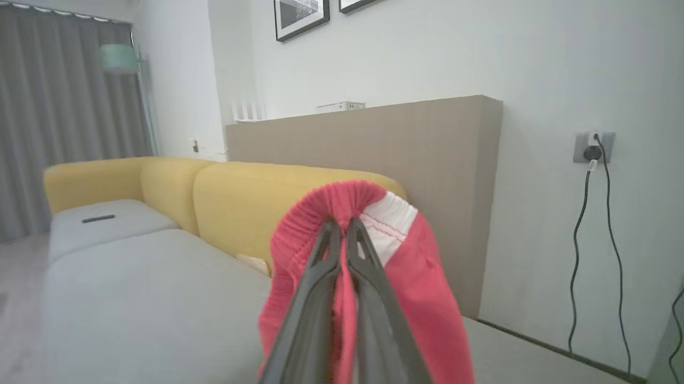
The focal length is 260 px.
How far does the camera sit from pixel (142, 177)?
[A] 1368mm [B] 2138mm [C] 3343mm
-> B
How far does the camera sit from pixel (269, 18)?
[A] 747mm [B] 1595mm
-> B
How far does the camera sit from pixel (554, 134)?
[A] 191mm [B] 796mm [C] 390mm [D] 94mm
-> B
